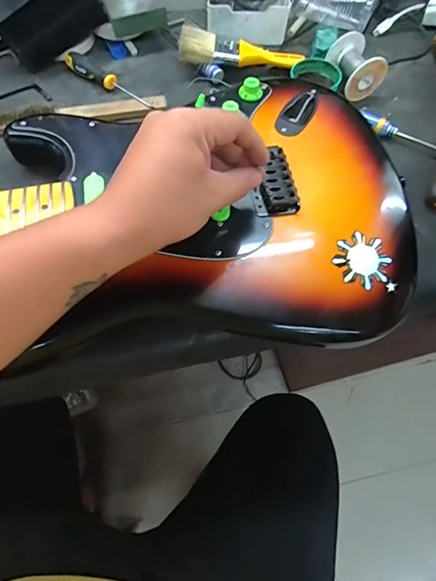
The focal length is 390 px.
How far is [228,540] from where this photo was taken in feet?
1.574

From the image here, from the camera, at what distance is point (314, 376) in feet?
3.455

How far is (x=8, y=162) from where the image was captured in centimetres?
44.4

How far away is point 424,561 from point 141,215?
0.797 m

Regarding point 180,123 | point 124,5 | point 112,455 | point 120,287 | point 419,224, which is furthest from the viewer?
point 112,455

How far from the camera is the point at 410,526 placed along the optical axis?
2.412ft

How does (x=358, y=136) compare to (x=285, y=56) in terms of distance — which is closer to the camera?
(x=358, y=136)

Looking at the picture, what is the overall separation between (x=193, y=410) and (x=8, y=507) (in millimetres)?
581

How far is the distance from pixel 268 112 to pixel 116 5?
25.5 centimetres

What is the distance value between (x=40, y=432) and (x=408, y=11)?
30.97 inches

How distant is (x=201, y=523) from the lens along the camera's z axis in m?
0.496

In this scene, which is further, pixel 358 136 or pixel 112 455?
pixel 112 455

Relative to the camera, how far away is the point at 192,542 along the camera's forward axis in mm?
484

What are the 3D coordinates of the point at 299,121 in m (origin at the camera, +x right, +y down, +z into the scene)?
(0.088, -0.181, 0.415)

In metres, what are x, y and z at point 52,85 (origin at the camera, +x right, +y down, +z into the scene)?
(-0.213, -0.264, 0.499)

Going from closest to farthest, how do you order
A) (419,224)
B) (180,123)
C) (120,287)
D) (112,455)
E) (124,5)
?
1. (180,123)
2. (120,287)
3. (419,224)
4. (124,5)
5. (112,455)

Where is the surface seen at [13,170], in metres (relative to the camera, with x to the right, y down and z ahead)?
(-0.236, -0.138, 0.446)

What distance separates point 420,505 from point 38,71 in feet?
3.163

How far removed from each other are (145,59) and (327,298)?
422 mm

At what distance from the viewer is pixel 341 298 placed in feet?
1.069

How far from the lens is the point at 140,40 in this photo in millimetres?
537

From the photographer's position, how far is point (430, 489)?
73.5cm

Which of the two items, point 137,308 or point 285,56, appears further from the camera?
point 285,56
